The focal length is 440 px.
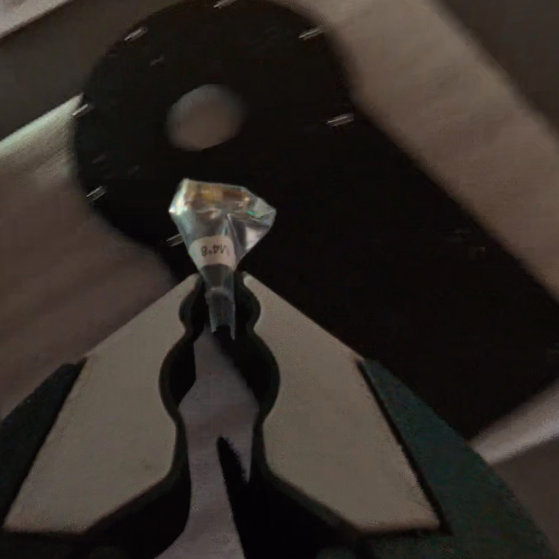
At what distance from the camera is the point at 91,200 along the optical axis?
235mm

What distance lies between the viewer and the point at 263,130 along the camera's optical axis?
238 millimetres

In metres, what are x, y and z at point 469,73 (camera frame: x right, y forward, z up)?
(0.092, 0.248, 0.102)

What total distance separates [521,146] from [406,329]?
10.7 cm

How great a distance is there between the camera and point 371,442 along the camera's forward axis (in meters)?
0.077

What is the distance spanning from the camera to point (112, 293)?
0.740ft

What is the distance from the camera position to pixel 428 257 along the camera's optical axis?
210mm

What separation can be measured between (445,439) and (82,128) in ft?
0.826

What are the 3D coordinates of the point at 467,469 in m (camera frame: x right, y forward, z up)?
(0.030, 0.074, -0.032)

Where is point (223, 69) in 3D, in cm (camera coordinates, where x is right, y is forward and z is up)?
(-3.4, 25.3, 11.4)

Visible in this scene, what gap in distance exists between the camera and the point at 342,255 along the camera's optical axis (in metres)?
0.214

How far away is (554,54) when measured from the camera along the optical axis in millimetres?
249

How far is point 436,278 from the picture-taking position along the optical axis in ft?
0.679

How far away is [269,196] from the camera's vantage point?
0.227 meters
